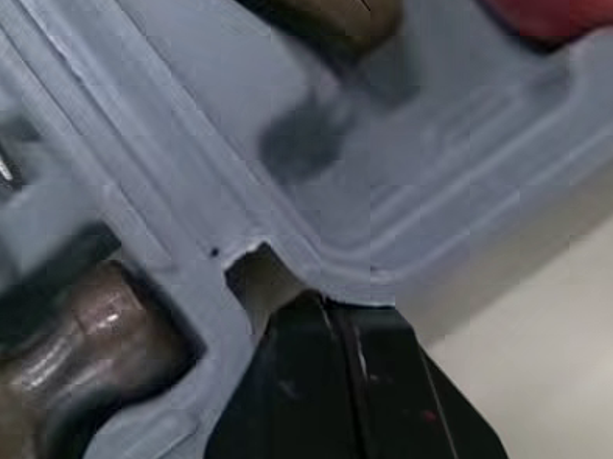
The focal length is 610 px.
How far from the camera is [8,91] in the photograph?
0.290 ft

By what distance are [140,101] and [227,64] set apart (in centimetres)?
1.4

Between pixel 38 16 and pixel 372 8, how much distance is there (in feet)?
0.162

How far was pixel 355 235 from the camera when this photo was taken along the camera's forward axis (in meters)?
0.092

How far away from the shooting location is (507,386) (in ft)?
0.324

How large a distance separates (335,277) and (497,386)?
0.035 metres

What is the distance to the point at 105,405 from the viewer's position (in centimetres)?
8.5

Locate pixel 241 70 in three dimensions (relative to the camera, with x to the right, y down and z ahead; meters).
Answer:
(-0.010, -0.023, 0.091)

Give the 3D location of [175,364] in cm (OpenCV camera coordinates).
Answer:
(-1.9, 1.9, 8.5)

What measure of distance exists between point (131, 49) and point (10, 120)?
2.1cm

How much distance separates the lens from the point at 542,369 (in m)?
0.099

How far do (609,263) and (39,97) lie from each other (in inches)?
3.66

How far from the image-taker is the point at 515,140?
8.9cm

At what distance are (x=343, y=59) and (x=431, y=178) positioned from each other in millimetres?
24

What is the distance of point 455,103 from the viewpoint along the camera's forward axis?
100 mm

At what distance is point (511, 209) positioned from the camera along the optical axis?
88 millimetres

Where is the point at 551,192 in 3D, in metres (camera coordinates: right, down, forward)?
(0.035, -0.005, 0.090)

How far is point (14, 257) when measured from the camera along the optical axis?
0.089 metres
